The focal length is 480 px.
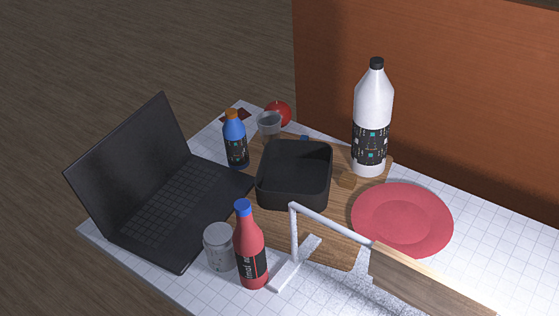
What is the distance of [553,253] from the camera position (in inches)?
40.12

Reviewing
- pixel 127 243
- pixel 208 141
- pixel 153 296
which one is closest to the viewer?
pixel 127 243

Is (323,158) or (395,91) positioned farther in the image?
(395,91)

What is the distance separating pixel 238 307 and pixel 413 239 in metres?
0.404

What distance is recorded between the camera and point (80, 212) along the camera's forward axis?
2.141 metres

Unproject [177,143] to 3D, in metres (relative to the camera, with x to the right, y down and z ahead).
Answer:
(-0.263, -0.038, 1.251)

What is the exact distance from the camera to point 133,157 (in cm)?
113.5

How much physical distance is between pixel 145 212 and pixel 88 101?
185.0 cm

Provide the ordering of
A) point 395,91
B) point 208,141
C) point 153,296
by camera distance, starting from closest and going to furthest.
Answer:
1. point 208,141
2. point 395,91
3. point 153,296

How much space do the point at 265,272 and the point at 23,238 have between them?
1.509 meters

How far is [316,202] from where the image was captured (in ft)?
3.626

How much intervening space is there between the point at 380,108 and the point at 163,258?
22.72 inches

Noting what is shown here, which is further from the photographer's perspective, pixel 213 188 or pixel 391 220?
pixel 213 188

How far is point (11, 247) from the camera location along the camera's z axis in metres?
2.022

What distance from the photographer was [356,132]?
1.139m

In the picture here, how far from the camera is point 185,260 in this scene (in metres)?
1.043

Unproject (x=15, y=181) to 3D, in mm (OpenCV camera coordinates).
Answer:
(-1263, 112, 2316)

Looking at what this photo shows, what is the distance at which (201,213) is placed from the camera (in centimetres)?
113.9

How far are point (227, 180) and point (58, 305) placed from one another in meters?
1.035

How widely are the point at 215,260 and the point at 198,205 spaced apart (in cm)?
20.0

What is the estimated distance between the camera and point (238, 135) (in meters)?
1.181

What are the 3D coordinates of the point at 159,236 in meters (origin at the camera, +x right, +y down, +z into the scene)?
(-0.271, 0.177, 1.097)

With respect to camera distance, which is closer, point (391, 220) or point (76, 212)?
point (391, 220)
